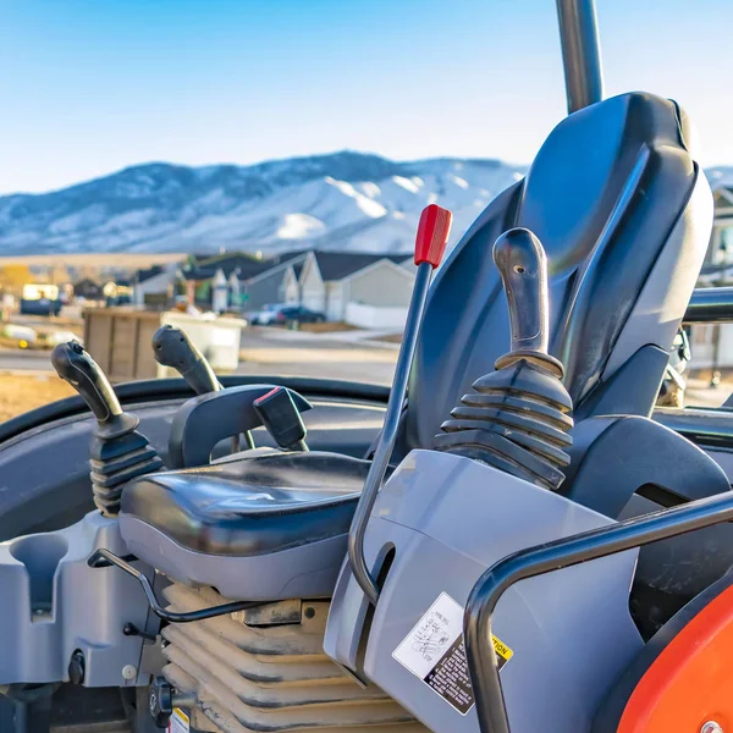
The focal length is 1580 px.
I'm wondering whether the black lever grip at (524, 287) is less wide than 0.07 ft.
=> Nope
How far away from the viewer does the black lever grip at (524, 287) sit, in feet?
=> I'd estimate 5.6 ft.
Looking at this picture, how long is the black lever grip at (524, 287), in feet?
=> I make the black lever grip at (524, 287) about 0.4 ft.
